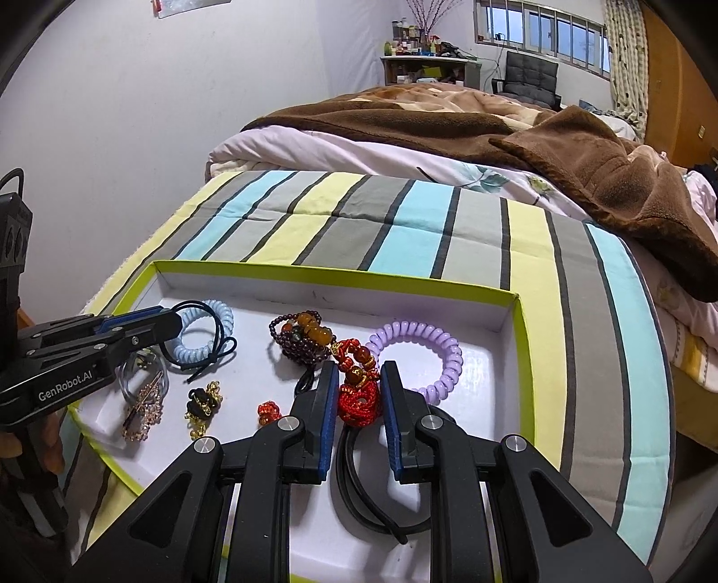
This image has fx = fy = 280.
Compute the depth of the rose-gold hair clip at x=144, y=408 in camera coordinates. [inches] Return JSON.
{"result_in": 5.2}
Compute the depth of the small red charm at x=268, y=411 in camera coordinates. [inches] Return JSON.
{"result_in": 4.9}
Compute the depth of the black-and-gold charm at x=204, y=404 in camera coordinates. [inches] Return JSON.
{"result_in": 5.0}
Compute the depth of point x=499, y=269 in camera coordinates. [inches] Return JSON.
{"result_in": 7.4}
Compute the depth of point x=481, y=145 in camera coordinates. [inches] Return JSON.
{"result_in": 17.3}
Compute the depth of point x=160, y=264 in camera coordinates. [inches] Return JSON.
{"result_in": 7.6}
